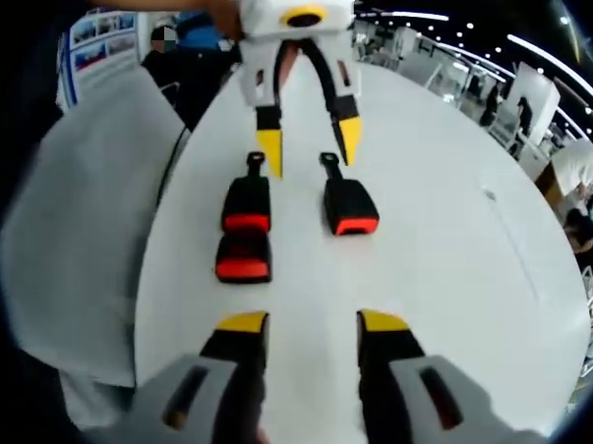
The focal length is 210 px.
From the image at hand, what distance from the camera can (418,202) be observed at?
26.9 centimetres

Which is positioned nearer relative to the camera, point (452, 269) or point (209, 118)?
point (452, 269)

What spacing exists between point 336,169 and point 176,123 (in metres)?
0.32

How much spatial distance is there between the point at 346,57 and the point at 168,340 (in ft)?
0.95

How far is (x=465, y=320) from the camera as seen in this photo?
0.16 meters

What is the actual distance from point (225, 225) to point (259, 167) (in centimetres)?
12.0

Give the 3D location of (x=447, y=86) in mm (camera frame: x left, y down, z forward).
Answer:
(-3346, -3034, 2947)

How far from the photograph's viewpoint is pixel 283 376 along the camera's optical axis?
135mm

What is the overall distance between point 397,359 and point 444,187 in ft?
1.16

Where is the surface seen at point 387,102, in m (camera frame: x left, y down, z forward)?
(-0.298, -0.395, 0.555)

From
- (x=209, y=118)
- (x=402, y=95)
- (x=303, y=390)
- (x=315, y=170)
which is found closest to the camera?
(x=303, y=390)

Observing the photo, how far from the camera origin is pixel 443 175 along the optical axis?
32.4cm

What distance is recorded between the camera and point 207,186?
0.858 feet

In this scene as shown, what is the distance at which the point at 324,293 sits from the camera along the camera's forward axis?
18.4 cm

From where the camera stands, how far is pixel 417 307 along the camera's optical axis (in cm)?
17.5

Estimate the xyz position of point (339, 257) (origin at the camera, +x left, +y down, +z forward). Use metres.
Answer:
(-0.044, 0.037, 0.209)

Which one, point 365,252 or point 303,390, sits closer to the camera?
point 303,390

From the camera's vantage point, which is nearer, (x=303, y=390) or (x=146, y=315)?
(x=303, y=390)

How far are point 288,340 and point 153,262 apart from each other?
0.535 feet

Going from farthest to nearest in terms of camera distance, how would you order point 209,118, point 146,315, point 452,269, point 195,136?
point 209,118
point 195,136
point 452,269
point 146,315

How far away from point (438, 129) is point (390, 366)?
0.67 metres

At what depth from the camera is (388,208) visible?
0.841 ft

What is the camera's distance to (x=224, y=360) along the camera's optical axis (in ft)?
0.21
